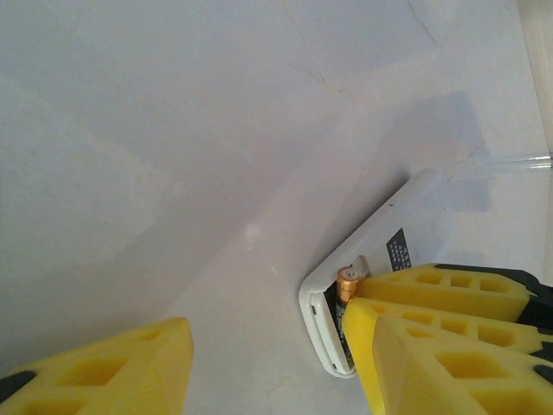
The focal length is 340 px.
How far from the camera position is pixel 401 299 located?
0.142m

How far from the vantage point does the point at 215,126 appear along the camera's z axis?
117mm

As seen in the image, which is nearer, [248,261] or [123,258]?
[123,258]

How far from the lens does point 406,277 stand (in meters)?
0.147

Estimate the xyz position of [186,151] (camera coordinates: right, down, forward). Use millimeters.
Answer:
(-29, -18, 109)

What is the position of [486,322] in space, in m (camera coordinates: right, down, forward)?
(0.068, 0.038, 0.109)

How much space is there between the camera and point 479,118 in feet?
1.133

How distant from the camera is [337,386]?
0.553 ft

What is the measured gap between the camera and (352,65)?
17.8 cm

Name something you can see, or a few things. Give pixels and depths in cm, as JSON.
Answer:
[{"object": "remote control", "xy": [415, 216], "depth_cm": 18.8}]

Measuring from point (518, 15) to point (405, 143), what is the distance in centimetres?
43.9

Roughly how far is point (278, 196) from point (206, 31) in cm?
6.5

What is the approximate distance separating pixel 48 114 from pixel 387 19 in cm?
19.6

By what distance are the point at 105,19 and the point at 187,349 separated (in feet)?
0.303

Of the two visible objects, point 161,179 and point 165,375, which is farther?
point 161,179

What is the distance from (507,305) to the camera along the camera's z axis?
0.410 feet

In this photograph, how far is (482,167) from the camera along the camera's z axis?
35.4 centimetres

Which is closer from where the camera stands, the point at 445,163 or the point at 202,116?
the point at 202,116
